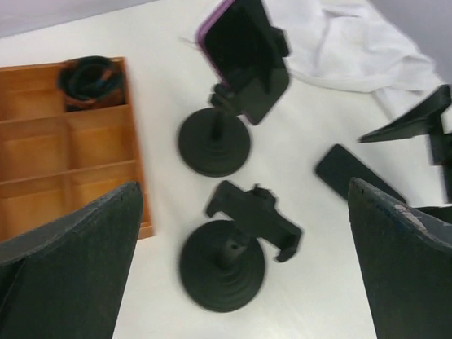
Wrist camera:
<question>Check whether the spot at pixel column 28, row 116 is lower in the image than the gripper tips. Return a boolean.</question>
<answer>False.</answer>
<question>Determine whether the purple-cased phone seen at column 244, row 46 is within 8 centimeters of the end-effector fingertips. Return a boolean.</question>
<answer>false</answer>
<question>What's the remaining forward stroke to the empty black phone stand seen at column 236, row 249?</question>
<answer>Roughly 5.3 centimeters ahead of the tips.</answer>
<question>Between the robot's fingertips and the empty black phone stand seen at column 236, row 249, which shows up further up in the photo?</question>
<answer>In the photo, the robot's fingertips appear further up.</answer>
